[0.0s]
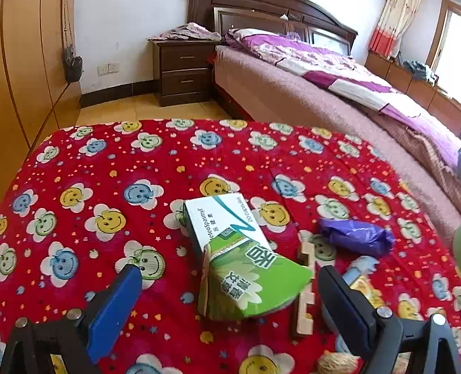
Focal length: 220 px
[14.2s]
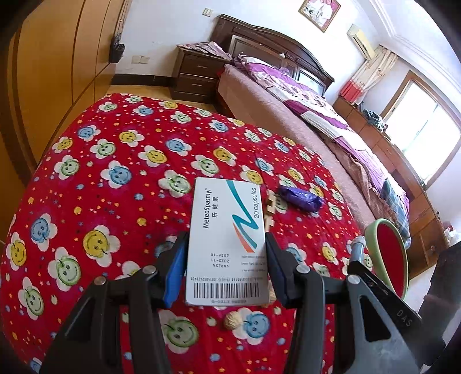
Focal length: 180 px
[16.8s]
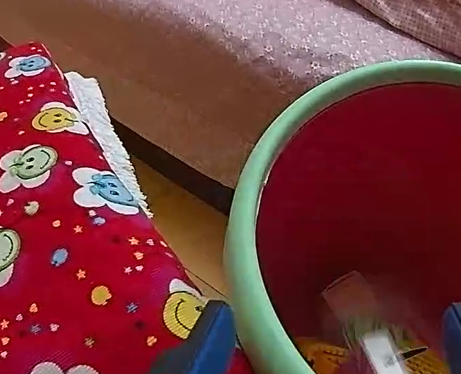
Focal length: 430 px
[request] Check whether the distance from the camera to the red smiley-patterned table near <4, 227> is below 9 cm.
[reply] No.
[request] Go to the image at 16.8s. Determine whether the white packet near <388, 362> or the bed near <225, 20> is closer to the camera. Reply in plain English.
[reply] Of the white packet near <388, 362> and the bed near <225, 20>, the one in front from the camera's view is the white packet.
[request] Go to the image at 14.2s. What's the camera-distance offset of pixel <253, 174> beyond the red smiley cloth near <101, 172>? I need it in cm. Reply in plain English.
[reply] The depth gap between the red smiley cloth near <101, 172> and the farther pixel <253, 174> is 10.3 cm.
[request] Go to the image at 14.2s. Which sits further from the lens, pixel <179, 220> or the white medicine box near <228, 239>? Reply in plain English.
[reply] Between the white medicine box near <228, 239> and pixel <179, 220>, the greater distance from the camera belongs to pixel <179, 220>.
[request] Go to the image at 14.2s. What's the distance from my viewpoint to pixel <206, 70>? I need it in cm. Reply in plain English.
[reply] Measured from the camera, pixel <206, 70> is 135.3 cm away.
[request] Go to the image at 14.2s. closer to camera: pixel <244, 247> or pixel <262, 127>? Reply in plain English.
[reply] Out of pixel <244, 247> and pixel <262, 127>, closest to the camera is pixel <244, 247>.
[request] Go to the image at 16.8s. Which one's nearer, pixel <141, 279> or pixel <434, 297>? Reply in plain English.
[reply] Between pixel <434, 297> and pixel <141, 279>, the nearer to the camera turns out to be pixel <141, 279>.
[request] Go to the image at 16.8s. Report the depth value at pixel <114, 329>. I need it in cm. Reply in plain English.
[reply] The range from the camera to pixel <114, 329> is 15.9 cm.
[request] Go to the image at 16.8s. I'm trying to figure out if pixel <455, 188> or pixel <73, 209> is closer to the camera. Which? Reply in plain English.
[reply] The nearer to the camera, of pixel <455, 188> and pixel <73, 209>, is pixel <73, 209>.
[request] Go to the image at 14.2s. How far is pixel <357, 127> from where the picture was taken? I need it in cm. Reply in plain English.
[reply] The camera is separated from pixel <357, 127> by 235.3 cm.
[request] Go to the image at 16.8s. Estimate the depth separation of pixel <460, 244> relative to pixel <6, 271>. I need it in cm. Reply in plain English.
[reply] Pixel <460, 244> sits deeper in the scene than pixel <6, 271>, by 12.1 cm.
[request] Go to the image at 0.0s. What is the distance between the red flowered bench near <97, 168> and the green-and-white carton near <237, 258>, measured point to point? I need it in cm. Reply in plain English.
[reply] The red flowered bench near <97, 168> and the green-and-white carton near <237, 258> are 18.8 cm apart.
